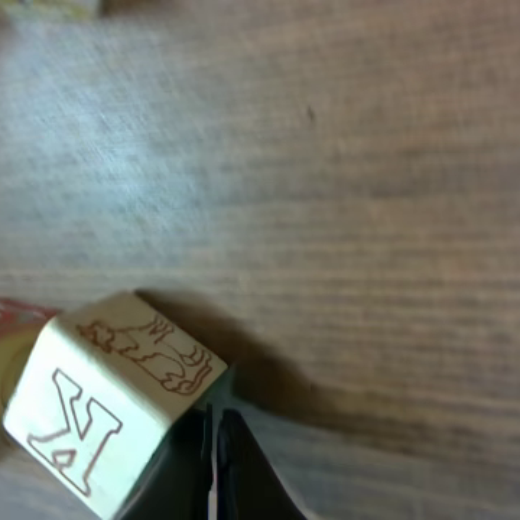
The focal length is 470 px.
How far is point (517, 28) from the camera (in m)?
0.075
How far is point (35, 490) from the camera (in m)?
0.136
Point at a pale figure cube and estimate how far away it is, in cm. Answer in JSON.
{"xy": [120, 373], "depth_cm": 8.3}
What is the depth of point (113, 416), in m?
0.082
